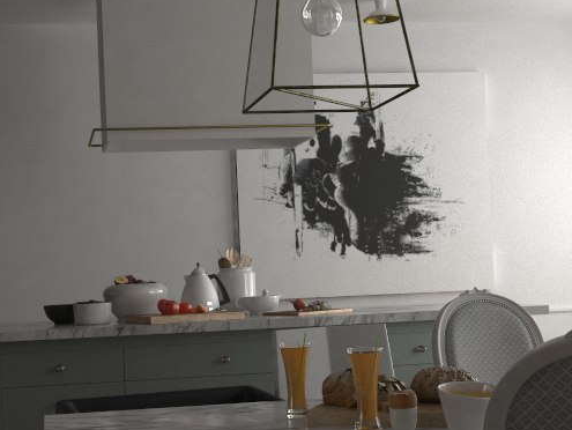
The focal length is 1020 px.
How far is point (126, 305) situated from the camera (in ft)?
13.8

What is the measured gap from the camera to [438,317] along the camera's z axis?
3181mm

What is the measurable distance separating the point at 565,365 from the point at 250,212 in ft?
15.2

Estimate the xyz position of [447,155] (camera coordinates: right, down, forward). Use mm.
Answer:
(964, -354, 6264)

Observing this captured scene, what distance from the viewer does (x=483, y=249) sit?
6.28 m

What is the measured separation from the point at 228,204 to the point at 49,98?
119 cm

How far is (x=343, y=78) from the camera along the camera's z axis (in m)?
6.14

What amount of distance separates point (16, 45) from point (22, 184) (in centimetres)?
79

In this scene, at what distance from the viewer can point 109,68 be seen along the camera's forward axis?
4.28 metres

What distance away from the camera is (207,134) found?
4.36 meters

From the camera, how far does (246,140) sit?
480cm

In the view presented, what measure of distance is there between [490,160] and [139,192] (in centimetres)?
215

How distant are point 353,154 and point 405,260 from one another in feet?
2.31

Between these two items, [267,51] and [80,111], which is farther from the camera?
[80,111]

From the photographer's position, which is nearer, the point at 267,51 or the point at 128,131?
the point at 267,51

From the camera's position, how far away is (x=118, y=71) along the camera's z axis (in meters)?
4.29

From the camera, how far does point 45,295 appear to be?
5706 millimetres

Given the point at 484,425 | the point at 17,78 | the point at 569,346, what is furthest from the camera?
the point at 17,78

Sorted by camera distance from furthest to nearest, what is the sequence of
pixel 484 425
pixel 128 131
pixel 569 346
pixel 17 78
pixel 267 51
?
1. pixel 17 78
2. pixel 128 131
3. pixel 267 51
4. pixel 484 425
5. pixel 569 346

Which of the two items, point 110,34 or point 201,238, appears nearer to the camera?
point 110,34

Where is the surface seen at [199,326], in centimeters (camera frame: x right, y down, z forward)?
(-34, 43, 394)

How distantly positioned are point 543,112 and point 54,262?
122 inches

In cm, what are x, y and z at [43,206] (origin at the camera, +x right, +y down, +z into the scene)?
(-138, -5, 573)
